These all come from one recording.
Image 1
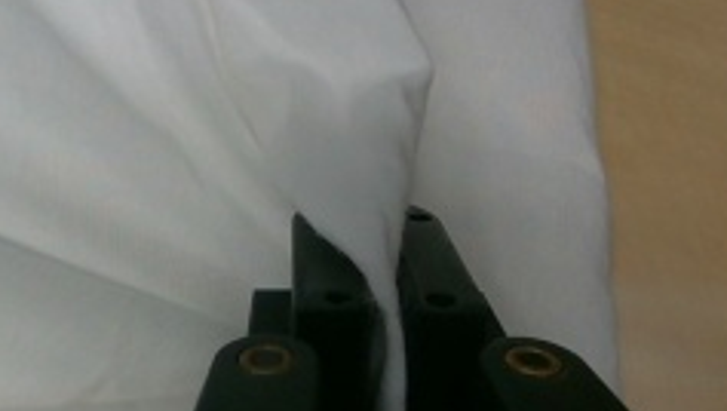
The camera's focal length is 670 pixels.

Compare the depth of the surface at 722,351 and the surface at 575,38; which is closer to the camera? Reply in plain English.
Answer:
The surface at 722,351.
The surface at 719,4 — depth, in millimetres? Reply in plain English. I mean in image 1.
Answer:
Roughly 154 millimeters.
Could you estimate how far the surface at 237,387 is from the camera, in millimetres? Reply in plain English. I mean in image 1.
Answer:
The depth is 67 millimeters.
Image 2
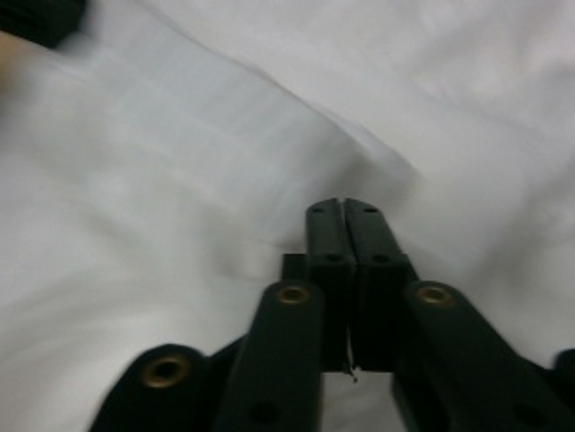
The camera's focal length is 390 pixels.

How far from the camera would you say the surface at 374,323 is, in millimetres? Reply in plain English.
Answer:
Roughly 80 millimeters from the viewpoint.
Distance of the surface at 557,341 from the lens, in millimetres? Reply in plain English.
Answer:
Around 120 millimeters.
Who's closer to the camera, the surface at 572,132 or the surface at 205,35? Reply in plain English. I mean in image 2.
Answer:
The surface at 572,132.
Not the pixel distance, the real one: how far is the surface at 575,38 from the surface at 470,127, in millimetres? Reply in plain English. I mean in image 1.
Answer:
It comes to 31 millimeters.
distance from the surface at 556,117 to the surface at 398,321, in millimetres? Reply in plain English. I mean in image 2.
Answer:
Roughly 161 millimeters in a straight line.
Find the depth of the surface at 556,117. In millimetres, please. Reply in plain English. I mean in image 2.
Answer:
It's roughly 179 millimeters from the lens.
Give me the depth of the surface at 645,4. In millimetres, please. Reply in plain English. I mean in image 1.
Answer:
Roughly 155 millimeters from the viewpoint.
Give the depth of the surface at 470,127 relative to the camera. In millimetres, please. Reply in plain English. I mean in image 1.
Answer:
It's 138 millimeters away.
